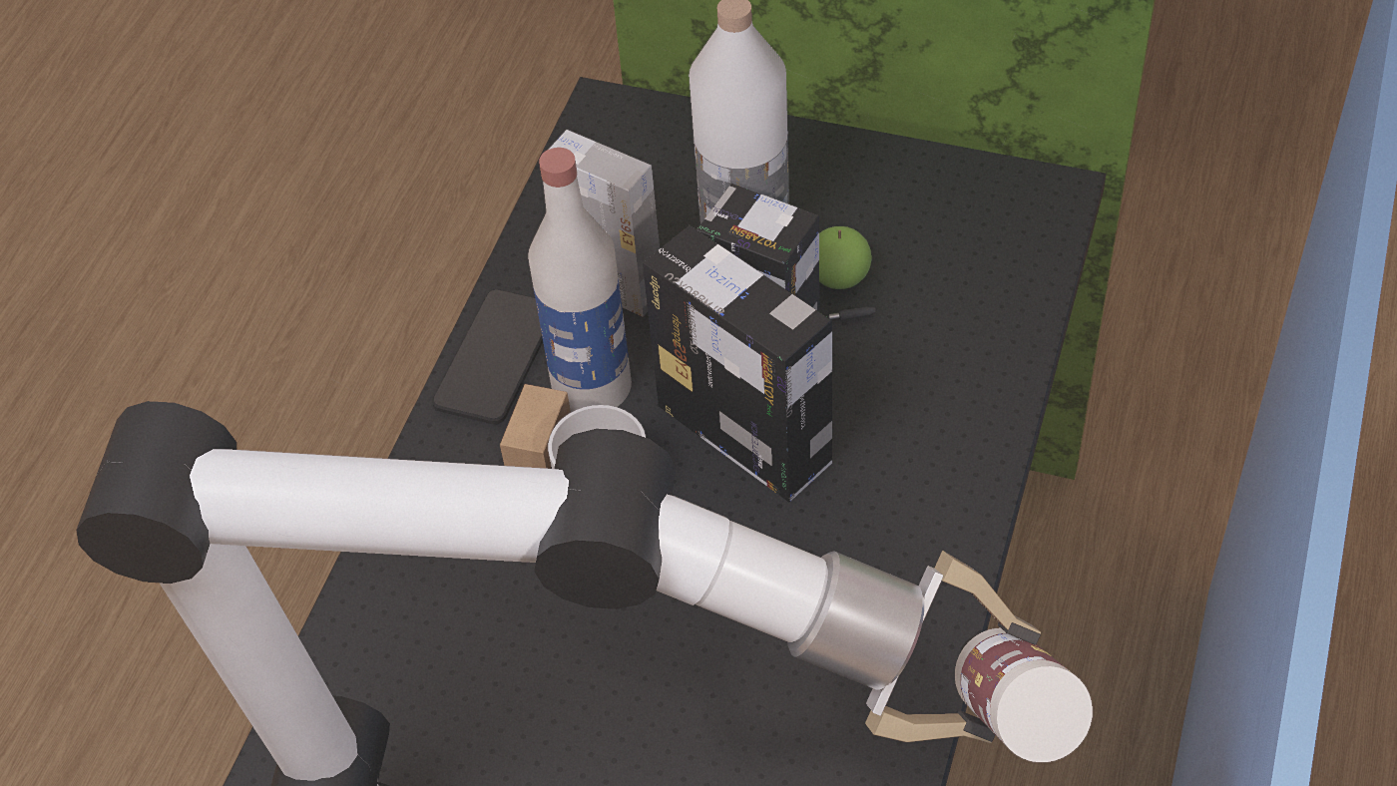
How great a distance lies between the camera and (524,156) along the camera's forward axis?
3101 millimetres

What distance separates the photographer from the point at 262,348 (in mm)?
2887

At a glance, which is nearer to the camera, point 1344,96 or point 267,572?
point 267,572

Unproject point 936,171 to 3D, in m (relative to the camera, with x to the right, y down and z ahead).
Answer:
(0.244, -0.227, 2.040)

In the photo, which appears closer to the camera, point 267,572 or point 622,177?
point 622,177

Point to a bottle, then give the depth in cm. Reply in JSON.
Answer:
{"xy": [578, 293], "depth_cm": 173.2}

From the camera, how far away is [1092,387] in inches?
108.83

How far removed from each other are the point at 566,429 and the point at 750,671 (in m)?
0.276

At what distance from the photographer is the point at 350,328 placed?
290.2cm

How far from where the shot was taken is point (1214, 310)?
283.7 cm

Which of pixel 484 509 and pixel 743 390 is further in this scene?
pixel 743 390

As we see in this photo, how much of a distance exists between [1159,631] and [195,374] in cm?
139.0

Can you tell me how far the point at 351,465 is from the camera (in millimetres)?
1202

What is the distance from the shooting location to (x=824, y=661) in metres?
1.233

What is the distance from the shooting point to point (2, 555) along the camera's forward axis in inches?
105.78

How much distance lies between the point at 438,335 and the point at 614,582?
1.725 m

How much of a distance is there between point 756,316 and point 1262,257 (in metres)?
1.456

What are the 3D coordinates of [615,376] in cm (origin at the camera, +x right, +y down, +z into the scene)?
(-7.7, -1.5, 184.0)
